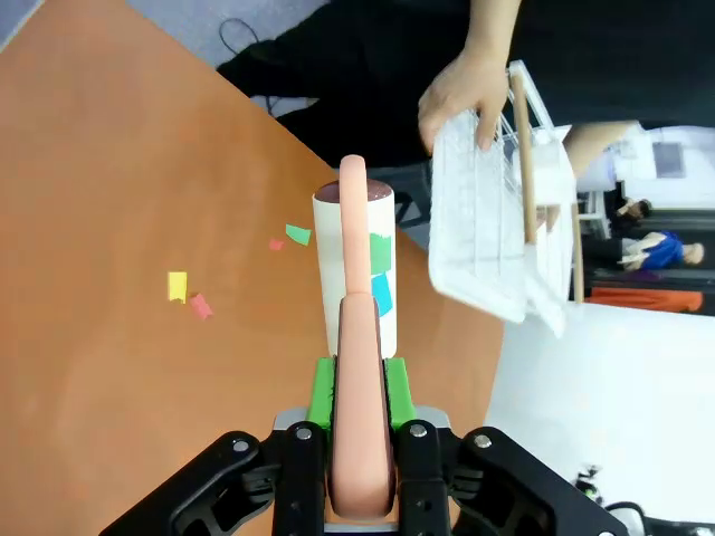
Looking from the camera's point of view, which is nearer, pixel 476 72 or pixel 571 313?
pixel 476 72

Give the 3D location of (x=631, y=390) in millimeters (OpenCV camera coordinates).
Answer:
(1120, 472, 1337)

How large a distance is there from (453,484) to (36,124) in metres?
0.419

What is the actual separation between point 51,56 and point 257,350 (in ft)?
1.343

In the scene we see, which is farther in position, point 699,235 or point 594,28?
point 699,235

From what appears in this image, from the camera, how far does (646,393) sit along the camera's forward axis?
129.3 cm

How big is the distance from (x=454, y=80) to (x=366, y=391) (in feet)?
1.371

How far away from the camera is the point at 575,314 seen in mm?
1610

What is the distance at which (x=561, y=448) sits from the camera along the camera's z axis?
4.612 feet

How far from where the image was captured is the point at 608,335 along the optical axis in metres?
1.484

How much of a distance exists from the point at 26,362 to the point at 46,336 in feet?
0.108

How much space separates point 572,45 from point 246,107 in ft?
1.436

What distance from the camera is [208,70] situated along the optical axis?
410mm

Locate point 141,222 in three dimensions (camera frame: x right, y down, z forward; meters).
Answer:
(-0.218, -0.052, 0.368)

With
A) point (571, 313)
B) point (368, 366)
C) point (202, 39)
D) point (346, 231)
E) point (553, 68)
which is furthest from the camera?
point (571, 313)

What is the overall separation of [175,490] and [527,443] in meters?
1.733

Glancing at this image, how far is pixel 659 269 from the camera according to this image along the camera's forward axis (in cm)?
276.7

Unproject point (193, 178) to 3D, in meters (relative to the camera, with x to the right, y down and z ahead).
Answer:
(-0.178, -0.105, 0.411)

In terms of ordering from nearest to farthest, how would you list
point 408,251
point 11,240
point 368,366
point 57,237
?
1. point 368,366
2. point 11,240
3. point 57,237
4. point 408,251

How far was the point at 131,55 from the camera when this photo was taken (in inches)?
13.32

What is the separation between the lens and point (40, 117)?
27.6 cm

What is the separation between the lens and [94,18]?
0.297 meters

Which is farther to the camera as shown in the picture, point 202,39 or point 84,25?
point 202,39
